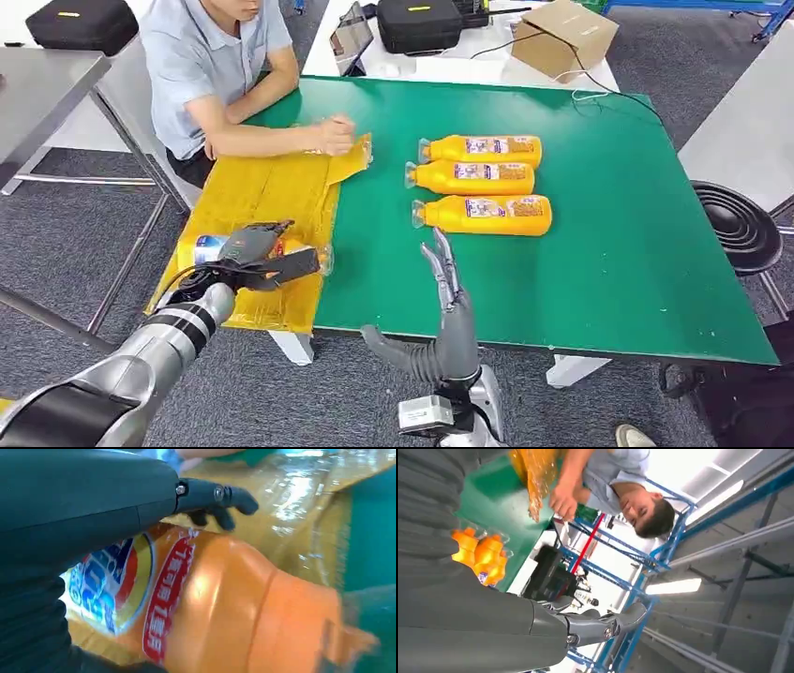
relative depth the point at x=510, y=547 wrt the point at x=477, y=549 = 23 cm.
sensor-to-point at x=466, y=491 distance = 39 cm.
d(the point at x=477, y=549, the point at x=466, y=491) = 14 cm.
